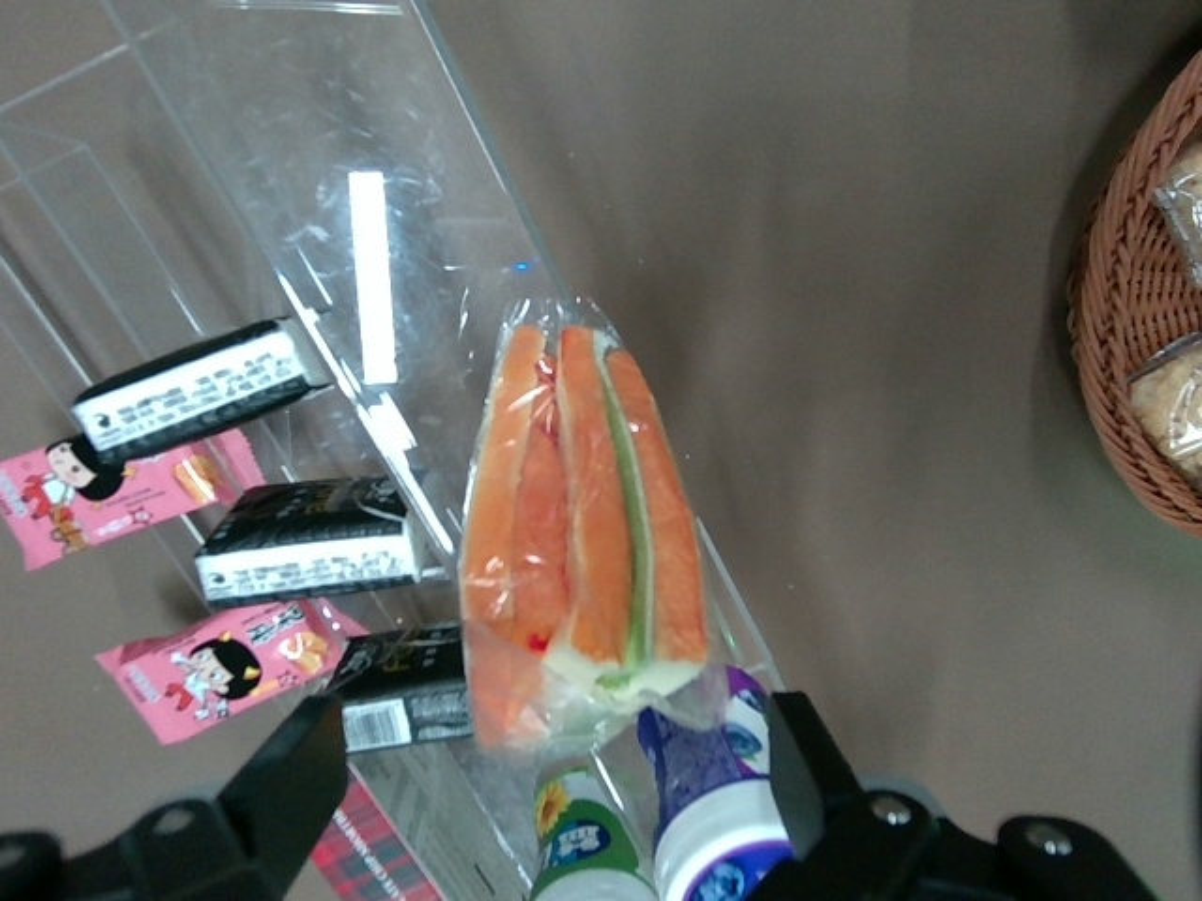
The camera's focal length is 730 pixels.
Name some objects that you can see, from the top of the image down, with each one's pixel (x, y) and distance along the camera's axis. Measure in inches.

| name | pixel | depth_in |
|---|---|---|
| brown wicker basket | [1131, 293] | 13.8 |
| pink snack packet | [59, 500] | 12.4 |
| packaged crab stick sandwich | [583, 594] | 5.8 |
| pink snack packet | [184, 684] | 13.6 |
| black snack packet | [400, 687] | 10.6 |
| purple white bottle | [722, 832] | 7.4 |
| green bottle | [586, 847] | 11.7 |
| red plaid packet | [361, 853] | 12.7 |

